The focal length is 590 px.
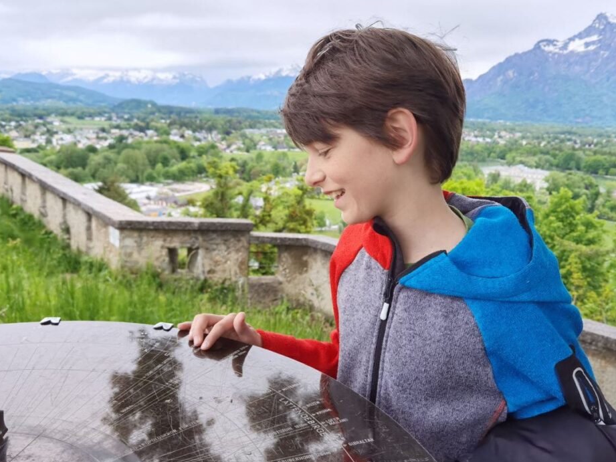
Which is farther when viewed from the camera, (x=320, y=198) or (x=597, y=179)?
(x=320, y=198)

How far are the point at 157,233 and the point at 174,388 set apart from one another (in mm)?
3691

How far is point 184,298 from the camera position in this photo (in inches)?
182

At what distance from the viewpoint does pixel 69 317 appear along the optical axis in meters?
3.66

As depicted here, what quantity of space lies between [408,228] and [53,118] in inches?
1170

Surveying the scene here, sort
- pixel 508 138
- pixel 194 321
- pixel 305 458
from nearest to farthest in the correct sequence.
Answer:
pixel 305 458, pixel 194 321, pixel 508 138

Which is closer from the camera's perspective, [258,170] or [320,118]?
[320,118]

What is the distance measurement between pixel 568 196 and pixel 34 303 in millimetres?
4897

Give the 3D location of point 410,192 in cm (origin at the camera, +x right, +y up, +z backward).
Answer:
(27, 10, -157)

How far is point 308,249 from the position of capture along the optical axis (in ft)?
17.2

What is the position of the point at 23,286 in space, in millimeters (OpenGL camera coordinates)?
(-2016, -393, -4131)

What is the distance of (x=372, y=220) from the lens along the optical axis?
163 centimetres

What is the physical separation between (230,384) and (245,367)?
0.37 ft

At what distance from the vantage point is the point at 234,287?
17.4ft

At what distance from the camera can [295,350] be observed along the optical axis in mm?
1935

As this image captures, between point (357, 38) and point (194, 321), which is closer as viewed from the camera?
point (357, 38)

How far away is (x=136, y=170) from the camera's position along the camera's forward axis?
493 inches

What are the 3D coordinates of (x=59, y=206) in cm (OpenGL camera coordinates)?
(-279, 28, -655)

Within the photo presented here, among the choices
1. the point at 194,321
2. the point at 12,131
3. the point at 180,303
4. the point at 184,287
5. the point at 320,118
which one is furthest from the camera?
the point at 12,131

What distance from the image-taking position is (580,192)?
6.07 m

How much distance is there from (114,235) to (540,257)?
4283mm

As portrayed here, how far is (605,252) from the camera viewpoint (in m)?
5.00

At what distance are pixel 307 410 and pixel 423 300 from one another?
1.30 feet
